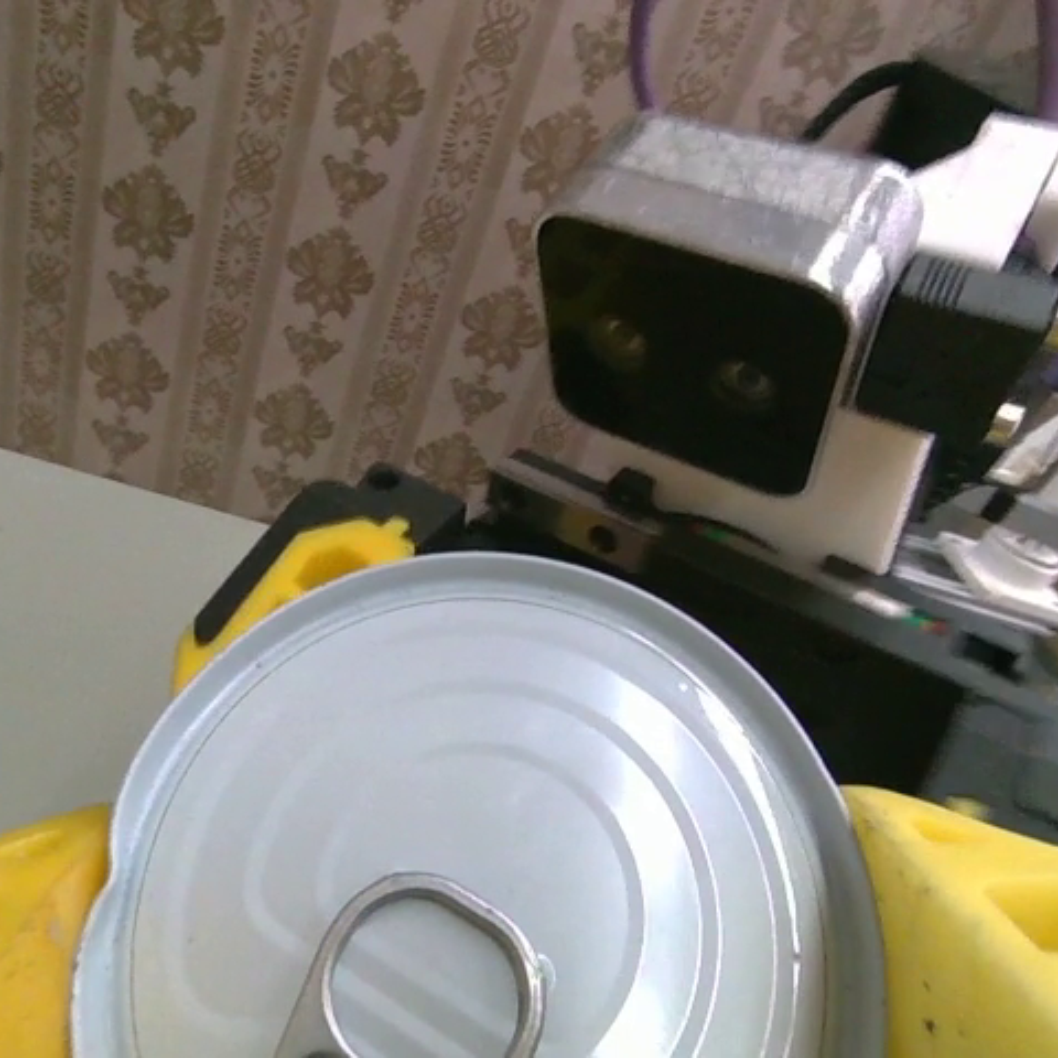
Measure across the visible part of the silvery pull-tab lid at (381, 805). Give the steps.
Physical span ≈ 7.2 cm
Opposite edges: (117, 805), (840, 805)
Span in pixels = 840 − 117 = 723 px
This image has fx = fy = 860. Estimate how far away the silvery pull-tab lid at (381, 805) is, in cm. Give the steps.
Depth = focal length × physical span ÷ span in pixels = 860 × 7.2 ÷ 723 = 8.6 cm
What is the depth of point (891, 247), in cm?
9.6
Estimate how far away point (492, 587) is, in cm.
9.5
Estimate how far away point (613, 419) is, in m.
0.13
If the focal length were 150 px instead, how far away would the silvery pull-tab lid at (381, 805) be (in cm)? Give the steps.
Depth = focal length × physical span ÷ span in pixels = 150 × 7.2 ÷ 723 = 1.5 cm
